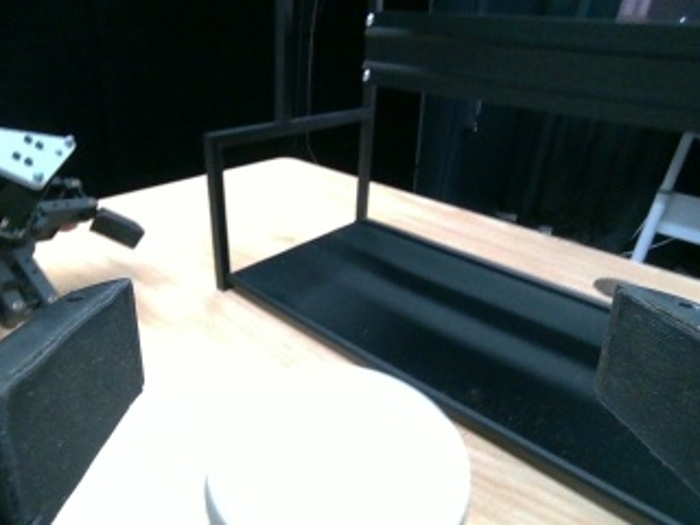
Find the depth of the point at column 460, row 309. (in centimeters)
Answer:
39.0 centimeters
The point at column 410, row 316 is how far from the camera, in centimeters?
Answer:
37.6 centimeters
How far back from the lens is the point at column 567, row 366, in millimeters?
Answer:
336 millimeters
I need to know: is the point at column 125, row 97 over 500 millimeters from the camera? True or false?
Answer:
true
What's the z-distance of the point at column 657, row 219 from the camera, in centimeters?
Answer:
156.6 centimeters
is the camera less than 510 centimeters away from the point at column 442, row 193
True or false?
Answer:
true
